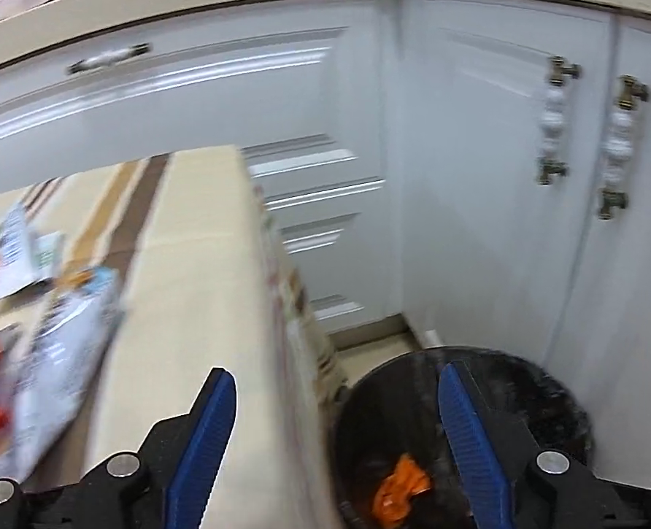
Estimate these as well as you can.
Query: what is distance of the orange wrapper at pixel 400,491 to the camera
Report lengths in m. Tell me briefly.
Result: The orange wrapper at pixel 400,491 sits about 0.452 m away.
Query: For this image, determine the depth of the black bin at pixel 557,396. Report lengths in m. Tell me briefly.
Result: Looks like 0.426 m.
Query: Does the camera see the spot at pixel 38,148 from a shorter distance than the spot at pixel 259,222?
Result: No.
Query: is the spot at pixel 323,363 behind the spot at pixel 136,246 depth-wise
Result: Yes.
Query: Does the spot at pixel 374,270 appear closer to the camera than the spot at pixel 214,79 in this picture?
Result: No.
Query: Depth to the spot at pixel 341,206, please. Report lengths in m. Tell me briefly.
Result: Its depth is about 0.755 m.
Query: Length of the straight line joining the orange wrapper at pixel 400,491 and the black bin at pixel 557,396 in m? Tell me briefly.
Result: Looks like 0.203 m.
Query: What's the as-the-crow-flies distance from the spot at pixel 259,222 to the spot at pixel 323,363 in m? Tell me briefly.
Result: ~0.353 m
